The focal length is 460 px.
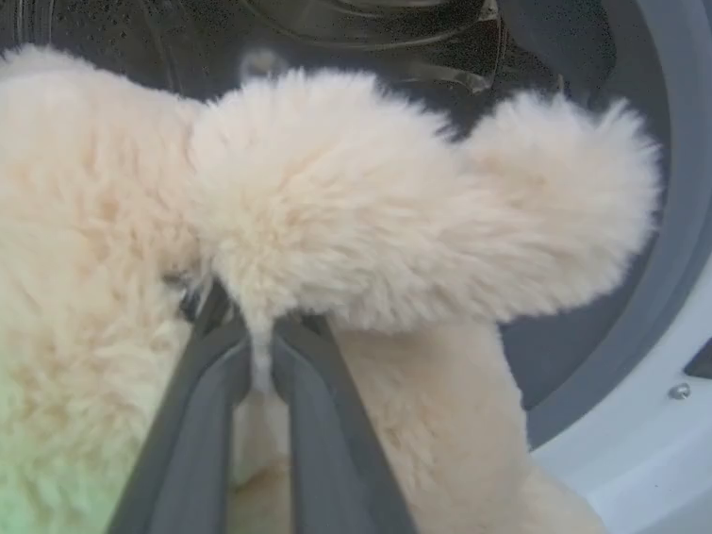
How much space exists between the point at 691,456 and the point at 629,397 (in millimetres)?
55

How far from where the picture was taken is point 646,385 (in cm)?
24.2

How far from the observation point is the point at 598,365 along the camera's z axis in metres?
0.225

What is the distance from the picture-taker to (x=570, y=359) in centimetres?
23.0

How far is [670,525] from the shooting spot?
27.6cm

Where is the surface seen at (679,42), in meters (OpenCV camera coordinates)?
(0.096, -0.067, 0.150)

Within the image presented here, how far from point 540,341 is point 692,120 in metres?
0.120

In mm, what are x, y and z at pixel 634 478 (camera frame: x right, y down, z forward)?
(144, 111, 276)

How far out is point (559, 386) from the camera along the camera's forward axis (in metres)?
0.232

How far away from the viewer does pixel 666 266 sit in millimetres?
198

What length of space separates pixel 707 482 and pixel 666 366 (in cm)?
7.4

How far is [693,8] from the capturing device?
0.473 ft

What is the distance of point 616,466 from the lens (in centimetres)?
27.3

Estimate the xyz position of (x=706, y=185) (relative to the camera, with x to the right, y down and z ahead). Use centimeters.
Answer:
(12.0, -2.9, 17.9)

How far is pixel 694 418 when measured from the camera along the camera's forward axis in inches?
10.16

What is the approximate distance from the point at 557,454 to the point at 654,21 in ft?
0.679
